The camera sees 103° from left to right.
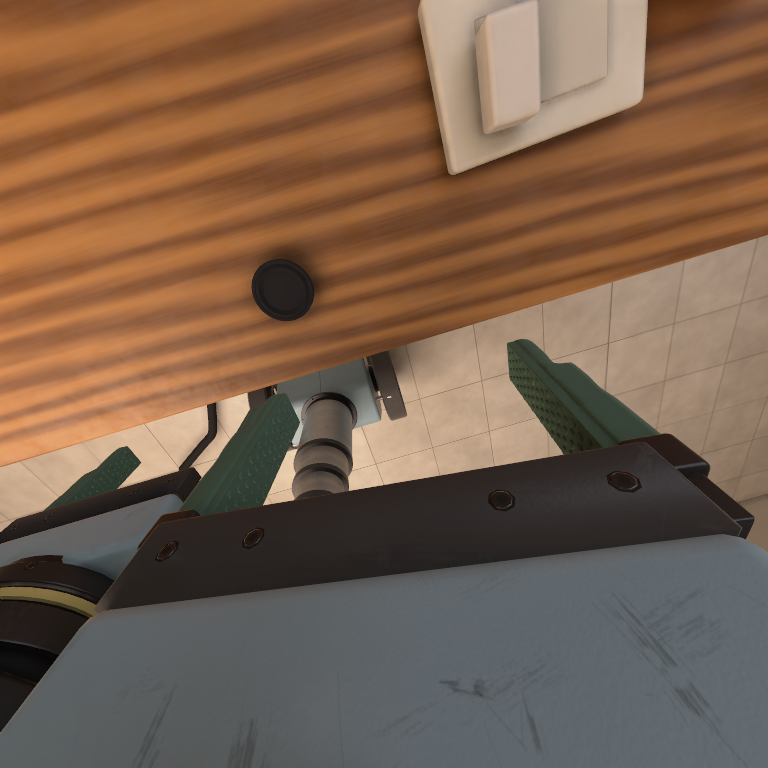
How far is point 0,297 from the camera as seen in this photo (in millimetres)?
460

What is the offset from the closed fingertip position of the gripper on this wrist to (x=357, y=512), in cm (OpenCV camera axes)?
(-1.1, 2.5, -9.1)

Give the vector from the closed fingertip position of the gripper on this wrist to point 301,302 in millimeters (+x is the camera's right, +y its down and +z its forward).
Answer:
(-138, -131, 331)

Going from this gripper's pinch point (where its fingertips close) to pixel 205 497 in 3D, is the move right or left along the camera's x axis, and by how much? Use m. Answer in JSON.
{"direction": "left", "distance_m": 0.063}

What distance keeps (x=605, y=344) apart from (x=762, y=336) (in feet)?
2.802

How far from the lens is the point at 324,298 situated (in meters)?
0.507

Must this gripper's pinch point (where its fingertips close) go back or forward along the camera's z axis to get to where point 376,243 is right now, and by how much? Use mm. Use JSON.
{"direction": "forward", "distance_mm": 325}

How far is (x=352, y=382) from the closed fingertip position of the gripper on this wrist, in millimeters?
904

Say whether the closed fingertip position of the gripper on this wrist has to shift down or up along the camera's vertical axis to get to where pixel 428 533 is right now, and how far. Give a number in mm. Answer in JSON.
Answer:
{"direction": "down", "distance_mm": 26}

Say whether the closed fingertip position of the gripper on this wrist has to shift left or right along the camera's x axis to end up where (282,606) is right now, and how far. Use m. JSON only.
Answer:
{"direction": "left", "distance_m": 0.022}

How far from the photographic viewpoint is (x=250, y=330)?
518 millimetres

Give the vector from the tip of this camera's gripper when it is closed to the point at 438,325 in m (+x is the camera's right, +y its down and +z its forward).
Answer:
(0.093, -0.107, 0.394)

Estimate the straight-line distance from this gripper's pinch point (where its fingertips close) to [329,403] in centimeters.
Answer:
86.9

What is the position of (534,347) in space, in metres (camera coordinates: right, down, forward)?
(0.064, -0.015, 0.128)

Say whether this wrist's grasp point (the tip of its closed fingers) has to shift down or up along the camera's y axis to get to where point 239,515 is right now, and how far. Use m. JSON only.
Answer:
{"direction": "down", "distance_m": 0.029}

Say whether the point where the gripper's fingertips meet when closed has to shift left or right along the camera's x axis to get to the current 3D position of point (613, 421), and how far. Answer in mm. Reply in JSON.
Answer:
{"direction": "right", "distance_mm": 56}

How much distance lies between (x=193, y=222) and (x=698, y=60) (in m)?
0.743

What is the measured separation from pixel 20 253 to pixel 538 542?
0.709m

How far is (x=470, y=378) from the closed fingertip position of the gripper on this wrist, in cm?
139.8

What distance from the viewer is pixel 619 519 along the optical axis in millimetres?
47
